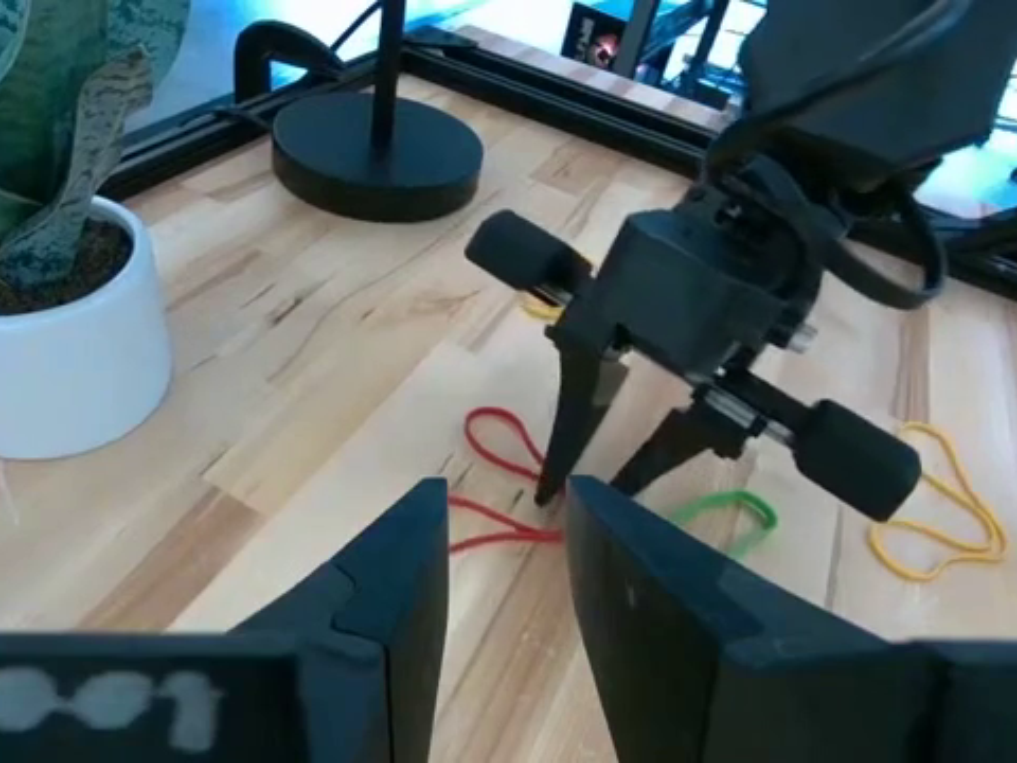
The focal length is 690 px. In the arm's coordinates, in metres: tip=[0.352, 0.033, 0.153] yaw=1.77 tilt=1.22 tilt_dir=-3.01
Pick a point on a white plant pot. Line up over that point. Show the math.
White plant pot: pixel (45, 380)
Spot straight below the gripper: below the picture
Offset right in the picture: about -0.148 m
Offset up in the picture: about 0.130 m
Picture right, in the arm's axes = (cos(yaw), sin(yaw)) = (cos(1.77), sin(1.77)) = (-0.198, 0.980)
Picture up, in the arm's axes = (-sin(yaw), cos(yaw)) = (-0.980, -0.198)
Move = offset right * picture right + offset up * picture up = -0.148 * (-0.198, 0.980) + 0.130 * (-0.980, -0.198) = (-0.098, -0.171) m
Goal = tip + move = (0.352, 0.033) + (-0.098, -0.171) = (0.254, -0.138) m
Distance to move = sqrt((-0.098)^2 + (-0.171)^2) = 0.197 m
Lined up before moving (within 0.02 m)? 0.197 >= 0.02, so no
